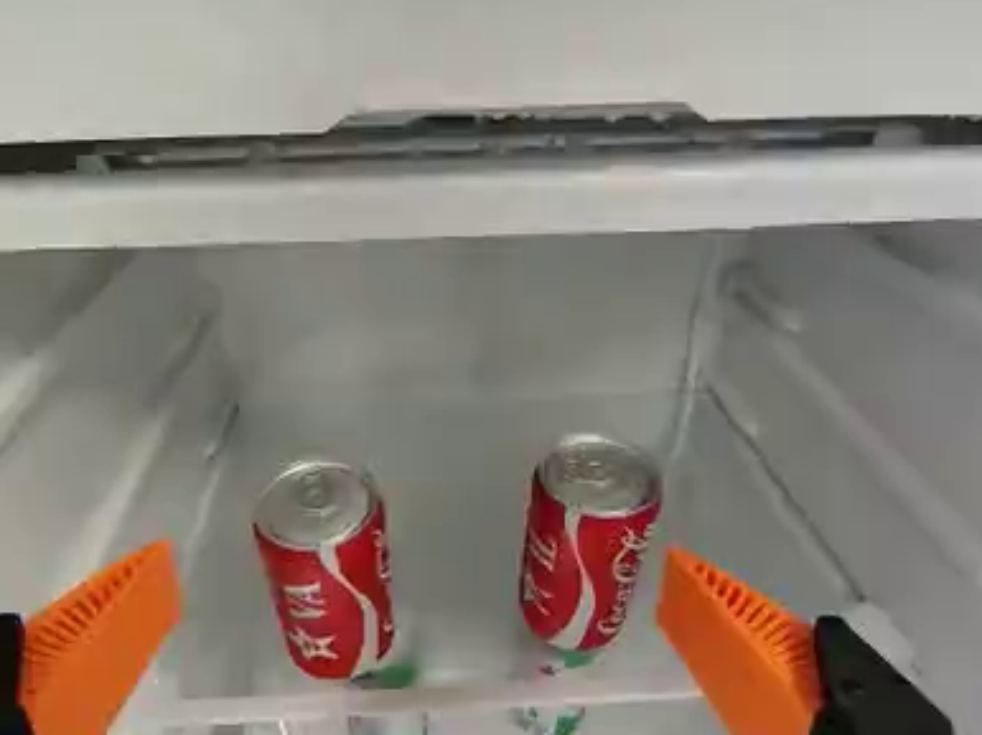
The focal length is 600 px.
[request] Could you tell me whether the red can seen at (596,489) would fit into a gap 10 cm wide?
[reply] yes
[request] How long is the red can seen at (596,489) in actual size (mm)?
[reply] 111 mm
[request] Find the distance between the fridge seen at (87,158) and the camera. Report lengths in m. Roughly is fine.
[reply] 0.15 m
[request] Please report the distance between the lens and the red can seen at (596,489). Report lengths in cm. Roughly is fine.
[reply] 26 cm
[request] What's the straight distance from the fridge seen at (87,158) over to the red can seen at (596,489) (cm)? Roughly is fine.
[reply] 22 cm
